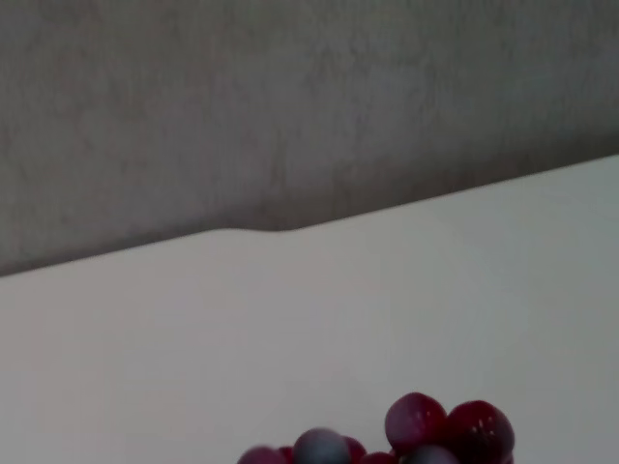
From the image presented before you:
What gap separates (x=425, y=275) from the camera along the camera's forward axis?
14.22 inches

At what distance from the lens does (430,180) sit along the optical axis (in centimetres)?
46.1

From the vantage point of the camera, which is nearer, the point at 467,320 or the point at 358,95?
the point at 467,320

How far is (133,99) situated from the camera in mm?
347

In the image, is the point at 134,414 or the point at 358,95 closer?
the point at 134,414

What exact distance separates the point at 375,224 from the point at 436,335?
9.7cm

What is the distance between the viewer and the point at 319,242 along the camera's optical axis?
385 millimetres

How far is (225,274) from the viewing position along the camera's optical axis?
365 millimetres

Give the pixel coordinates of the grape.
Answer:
(427, 431)

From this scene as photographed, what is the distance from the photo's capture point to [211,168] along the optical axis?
0.389 metres

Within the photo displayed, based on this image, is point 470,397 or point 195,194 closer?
point 470,397

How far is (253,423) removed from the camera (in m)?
0.288

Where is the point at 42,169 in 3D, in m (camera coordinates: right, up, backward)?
(-0.154, 0.039, -0.352)

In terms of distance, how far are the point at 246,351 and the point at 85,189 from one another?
0.146 m

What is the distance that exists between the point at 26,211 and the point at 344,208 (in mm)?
217

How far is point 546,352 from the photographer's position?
319 mm

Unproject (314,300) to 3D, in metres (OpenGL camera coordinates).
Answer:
(0.007, -0.039, -0.348)

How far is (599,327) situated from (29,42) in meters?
0.346
